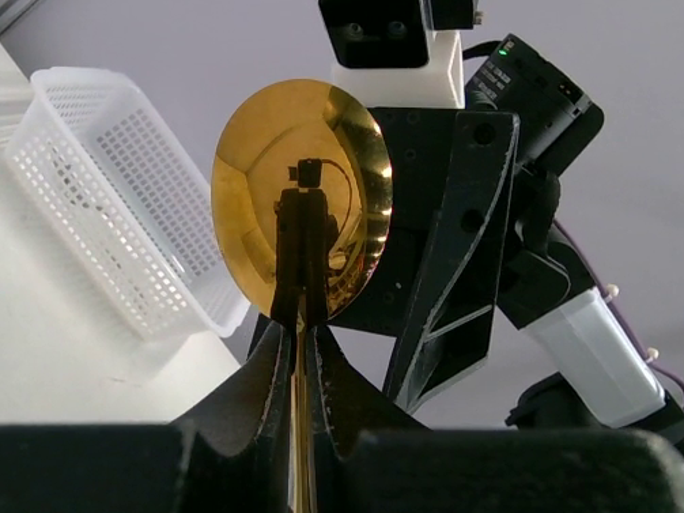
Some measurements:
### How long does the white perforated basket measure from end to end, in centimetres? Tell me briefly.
I make the white perforated basket about 35.3 cm.

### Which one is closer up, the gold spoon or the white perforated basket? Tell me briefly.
the gold spoon

